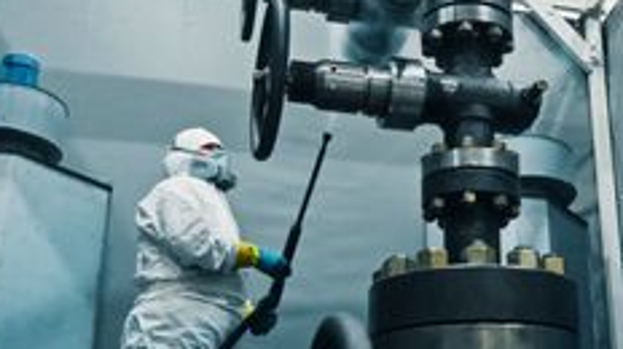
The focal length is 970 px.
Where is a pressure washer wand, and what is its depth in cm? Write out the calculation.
Position in the image: (291, 248)
Edges: (259, 331), (331, 132)
Span in pixels = √((331 - 259)² + (331 - 132)²) = 212 px
Actual span ≈ 78.6 cm
Distance = focal length × actual span / span in pixels = 970 × 78.6 / 212 = 359.6 cm
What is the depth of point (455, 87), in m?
2.619
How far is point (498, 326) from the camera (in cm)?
223.3
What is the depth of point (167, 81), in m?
4.879
